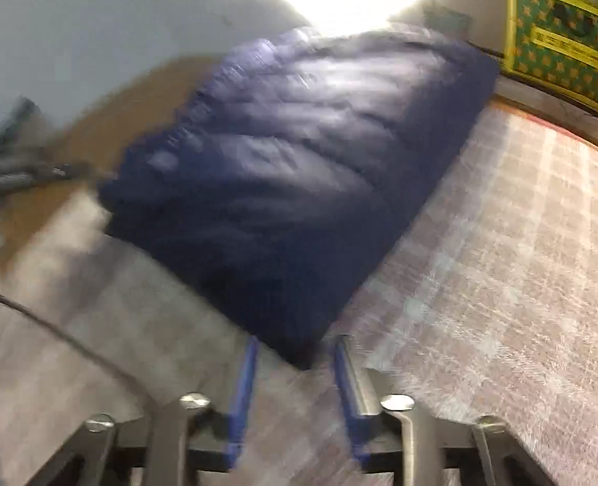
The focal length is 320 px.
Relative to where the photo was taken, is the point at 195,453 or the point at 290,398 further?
the point at 290,398

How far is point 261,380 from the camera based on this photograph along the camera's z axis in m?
0.15

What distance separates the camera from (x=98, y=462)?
0.159 ft

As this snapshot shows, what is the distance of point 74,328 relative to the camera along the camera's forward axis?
219mm

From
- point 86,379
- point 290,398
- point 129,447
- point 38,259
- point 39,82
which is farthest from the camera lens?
point 39,82

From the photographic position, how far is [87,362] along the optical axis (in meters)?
0.19

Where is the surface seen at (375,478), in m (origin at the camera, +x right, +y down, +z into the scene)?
(0.037, 0.109, 0.116)

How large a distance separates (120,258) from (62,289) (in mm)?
83

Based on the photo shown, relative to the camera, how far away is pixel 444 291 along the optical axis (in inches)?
6.71

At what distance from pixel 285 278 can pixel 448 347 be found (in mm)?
95

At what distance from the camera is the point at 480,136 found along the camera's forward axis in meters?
0.27

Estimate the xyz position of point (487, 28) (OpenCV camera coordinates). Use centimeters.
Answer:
(58.0, -65.6, 67.6)

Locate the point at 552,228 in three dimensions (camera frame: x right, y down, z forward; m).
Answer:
(0.188, -0.012, 0.180)

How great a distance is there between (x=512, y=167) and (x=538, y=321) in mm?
150

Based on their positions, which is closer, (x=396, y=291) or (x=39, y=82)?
(x=396, y=291)

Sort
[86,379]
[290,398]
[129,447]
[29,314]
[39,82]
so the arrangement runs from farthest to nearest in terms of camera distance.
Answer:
[39,82]
[29,314]
[86,379]
[290,398]
[129,447]

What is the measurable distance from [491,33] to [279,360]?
1.06 metres

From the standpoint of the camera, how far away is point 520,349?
0.14 meters

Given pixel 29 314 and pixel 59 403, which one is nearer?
pixel 59 403

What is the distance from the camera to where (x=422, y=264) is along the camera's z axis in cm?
18.5

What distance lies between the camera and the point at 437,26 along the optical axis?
746 mm

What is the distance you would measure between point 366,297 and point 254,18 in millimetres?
1975

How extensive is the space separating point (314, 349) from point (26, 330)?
0.975 feet
